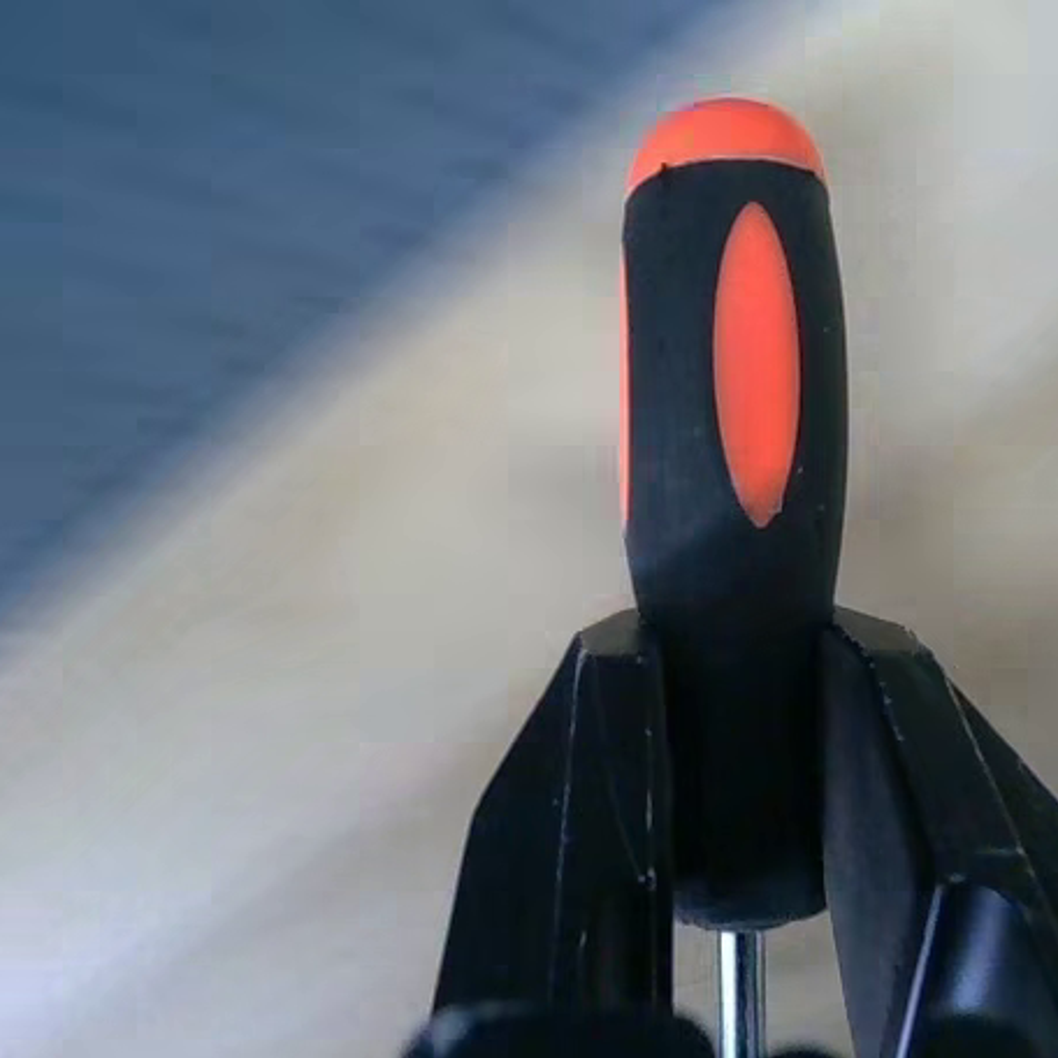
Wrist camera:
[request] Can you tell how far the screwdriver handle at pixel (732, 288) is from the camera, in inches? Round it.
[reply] 3 in
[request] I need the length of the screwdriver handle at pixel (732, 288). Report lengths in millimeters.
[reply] 83 mm
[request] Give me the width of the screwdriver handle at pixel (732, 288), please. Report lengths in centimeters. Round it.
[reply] 2 cm
